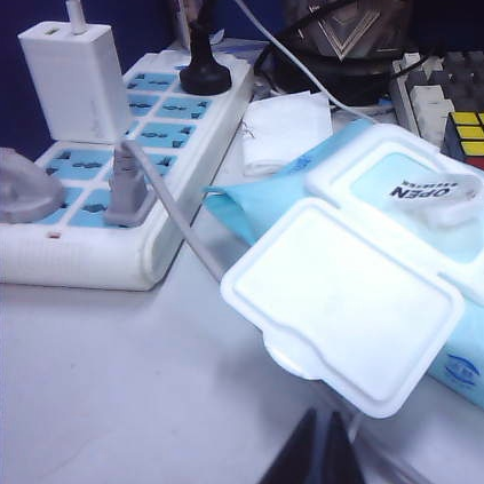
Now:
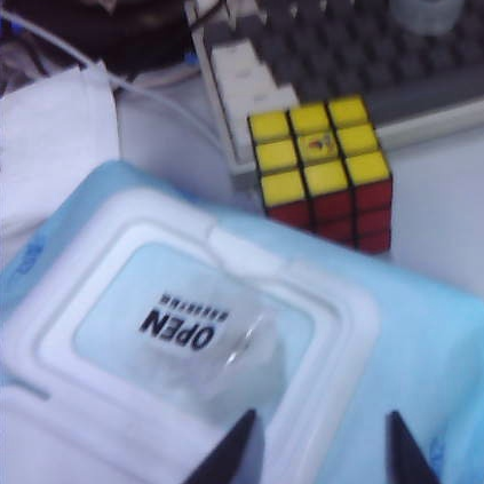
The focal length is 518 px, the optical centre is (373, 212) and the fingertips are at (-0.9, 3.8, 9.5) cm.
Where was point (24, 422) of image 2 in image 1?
[324, 217]
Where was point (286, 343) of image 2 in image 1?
[483, 223]
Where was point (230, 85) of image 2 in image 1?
[424, 106]
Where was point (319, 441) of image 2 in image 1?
out of view
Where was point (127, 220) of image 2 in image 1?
[384, 137]
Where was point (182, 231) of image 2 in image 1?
[418, 149]
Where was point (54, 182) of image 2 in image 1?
[291, 149]
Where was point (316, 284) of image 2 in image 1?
out of view
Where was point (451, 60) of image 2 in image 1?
out of view
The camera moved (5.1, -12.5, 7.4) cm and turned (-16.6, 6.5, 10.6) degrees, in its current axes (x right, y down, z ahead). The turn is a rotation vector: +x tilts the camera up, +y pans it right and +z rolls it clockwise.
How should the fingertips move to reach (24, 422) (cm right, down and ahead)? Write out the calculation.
Same point in image 1: (324, 217)
Lens distortion: small
With the camera's turn undone = (324, 217) rotated by (16.6, -6.5, -10.6) degrees = (248, 78)
Disparity in y = 78 − 422 = -344 px
Pixels from centre = 78 − 212 = -134 px
Depth = (focal length × move down − pixels from centre × move ahead) / disparity = (518 × (-12.5) − (-134) × 7.4) / (-344) = (-6475 − (-991.6)) / (-344) = -5483.4 / (-344) = 15.9 cm
Right of the camera = (x − centre x) × depth / focal length = (24 − 373) × 15.9 / 518 = -10.7 cm
Down from the camera = (y − centre y) × depth / focal length = (422 − 212) × 15.9 / 518 = 6.4 cm
From the fingertips = (right, down, depth) − fingertips = (-10.7, 6.4, 15.9) − (-0.9, 3.8, 9.5) = (-9.8, 2.6, 6.4) cm
Between the fingers? no
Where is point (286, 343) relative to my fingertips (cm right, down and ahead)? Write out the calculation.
Same point in image 1: (483, 223)
Lens distortion: small
With the camera's turn undone = (483, 223) rotated by (16.6, -6.5, -10.6) degrees = (412, 56)
Disparity in y = 56 − 343 = -287 px
Pixels from centre = 56 − 212 = -156 px
Depth = (focal length × move down − pixels from centre × move ahead) / disparity = (518 × (-12.5) − (-156) × 7.4) / (-287) = (-6475 − (-1154.4)) / (-287) = -5320.6 / (-287) = 18.5 cm
Right of the camera = (x − centre x) × depth / focal length = (286 − 373) × 18.5 / 518 = -3.1 cm
Down from the camera = (y − centre y) × depth / focal length = (343 − 212) × 18.5 / 518 = 4.7 cm
From the fingertips = (right, down, depth) − fingertips = (-3.1, 4.7, 18.5) − (-0.9, 3.8, 9.5) = (-2.2, 0.9, 9.0) cm
Between the fingers? no
